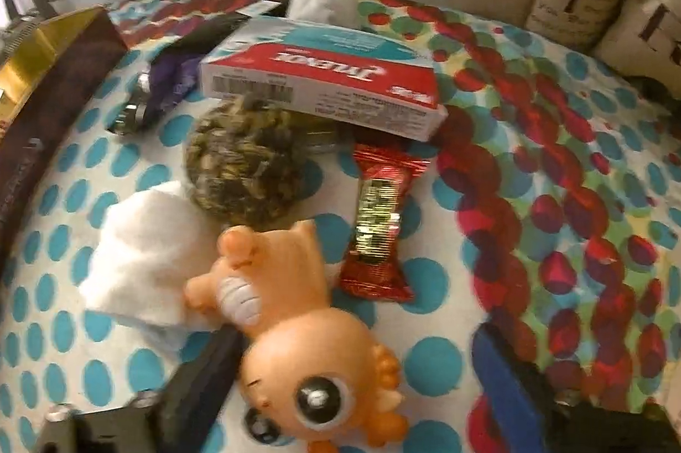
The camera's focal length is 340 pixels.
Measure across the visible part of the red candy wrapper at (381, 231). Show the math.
Real span ≈ 6.7 cm
Edge pixels: (373, 300), (392, 147)
Span in the image = √((392 - 373)² + (300 - 147)²) = 154 px
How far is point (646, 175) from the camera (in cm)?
16.4
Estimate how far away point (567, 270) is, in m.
0.14
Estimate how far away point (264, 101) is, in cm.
12.3
